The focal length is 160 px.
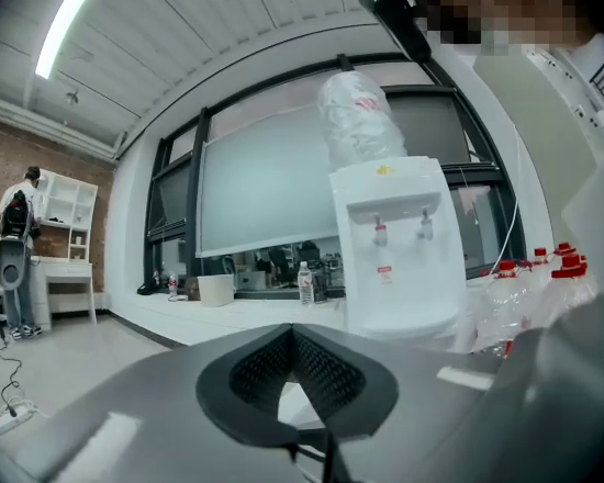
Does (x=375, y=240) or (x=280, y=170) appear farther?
(x=280, y=170)

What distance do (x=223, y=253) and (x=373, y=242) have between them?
1248 millimetres

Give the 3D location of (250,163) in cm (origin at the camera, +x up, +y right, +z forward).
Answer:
(68.8, -44.0, 132.6)

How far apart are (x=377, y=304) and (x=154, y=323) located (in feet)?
5.514

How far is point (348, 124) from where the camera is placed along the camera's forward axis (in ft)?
1.505

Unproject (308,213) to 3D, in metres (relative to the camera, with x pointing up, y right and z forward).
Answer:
(0.198, 0.043, 1.154)

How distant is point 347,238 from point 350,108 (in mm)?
437

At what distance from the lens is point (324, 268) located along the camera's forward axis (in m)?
1.129

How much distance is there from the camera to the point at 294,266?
1.218 metres

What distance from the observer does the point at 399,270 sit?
374 mm

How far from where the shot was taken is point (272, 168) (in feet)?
4.140

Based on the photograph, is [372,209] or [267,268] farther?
[267,268]

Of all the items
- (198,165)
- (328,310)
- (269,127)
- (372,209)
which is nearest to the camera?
(372,209)

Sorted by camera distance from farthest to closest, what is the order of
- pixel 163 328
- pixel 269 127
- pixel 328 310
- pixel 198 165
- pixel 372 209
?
pixel 198 165
pixel 269 127
pixel 163 328
pixel 328 310
pixel 372 209

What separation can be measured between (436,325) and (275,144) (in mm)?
1515

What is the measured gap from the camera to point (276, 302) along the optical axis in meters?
1.021

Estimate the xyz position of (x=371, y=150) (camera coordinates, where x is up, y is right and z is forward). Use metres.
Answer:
(0.269, 0.209, 0.440)

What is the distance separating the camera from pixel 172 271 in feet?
5.077

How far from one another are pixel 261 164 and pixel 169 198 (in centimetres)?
127.8

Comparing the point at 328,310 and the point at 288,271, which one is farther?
the point at 288,271

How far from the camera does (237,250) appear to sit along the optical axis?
4.191 feet

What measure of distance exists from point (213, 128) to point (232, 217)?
123.6 cm

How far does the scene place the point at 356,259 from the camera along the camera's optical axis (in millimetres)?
385
